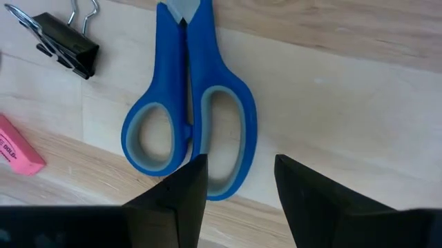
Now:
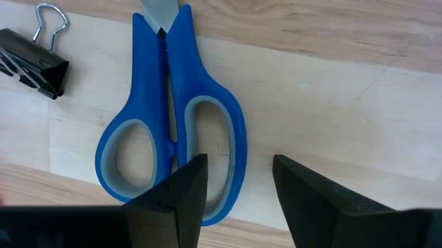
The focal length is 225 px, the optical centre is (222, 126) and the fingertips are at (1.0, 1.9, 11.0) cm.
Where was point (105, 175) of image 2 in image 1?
[129, 150]
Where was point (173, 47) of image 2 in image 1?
[193, 37]
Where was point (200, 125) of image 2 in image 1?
[216, 111]
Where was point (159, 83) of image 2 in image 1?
[179, 71]
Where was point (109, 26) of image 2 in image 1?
[135, 13]
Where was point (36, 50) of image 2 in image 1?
[71, 34]
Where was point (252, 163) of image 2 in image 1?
[261, 149]
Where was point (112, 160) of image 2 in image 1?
[135, 137]
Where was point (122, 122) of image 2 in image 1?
[145, 105]
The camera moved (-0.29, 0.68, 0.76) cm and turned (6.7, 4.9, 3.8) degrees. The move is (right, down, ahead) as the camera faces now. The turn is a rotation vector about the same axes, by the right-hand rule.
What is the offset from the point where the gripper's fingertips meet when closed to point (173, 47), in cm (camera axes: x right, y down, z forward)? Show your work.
In image 1: (193, 37)
Lens distortion: small
With the camera's turn undone = (193, 37) rotated by (-6.7, -4.9, -3.8) degrees = (170, 68)
Parallax in y = 68 - 47 = 21 px
Pixels from centre = 68 - 126 = -58 px
Depth = (focal length · move down - pixels from centre · move ahead) / parallax = (225 · 0.68 - (-58) · 0.76) / 21 = (153 - (-44.08)) / 21 = 197.08 / 21 = 9.4 cm
Right of the camera = (x - centre x) · depth / focal length = (173 - 222) · 9.4 / 225 = -2.0 cm
Down from the camera = (y - centre y) · depth / focal length = (47 - 126) · 9.4 / 225 = -3.3 cm
From the fingertips = (right, down, depth) - fingertips = (-2.0, -3.3, 9.4) - (1.0, 1.9, 11.0) = (-3.0, -5.2, -1.6) cm
Would closing now pinch that exact spot? no
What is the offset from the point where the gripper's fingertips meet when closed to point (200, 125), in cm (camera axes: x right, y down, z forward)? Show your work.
In image 1: (216, 111)
Lens distortion: small
With the camera's turn undone = (216, 111) rotated by (-6.7, -4.9, -3.8) degrees = (197, 138)
Parallax in y = 138 - 125 = 13 px
Pixels from centre = 138 - 126 = 12 px
Depth = (focal length · move down - pixels from centre · move ahead) / parallax = (225 · 0.68 - 12 · 0.76) / 13 = (153 - 9.12) / 13 = 143.88 / 13 = 11.1 cm
Right of the camera = (x - centre x) · depth / focal length = (200 - 222) · 11.1 / 225 = -1.1 cm
Down from the camera = (y - centre y) · depth / focal length = (125 - 126) · 11.1 / 225 = 0.0 cm
From the fingertips = (right, down, depth) - fingertips = (-1.1, 0.0, 11.1) - (1.0, 1.9, 11.0) = (-2.1, -1.9, 0.1) cm
Would closing now pinch that exact spot? no
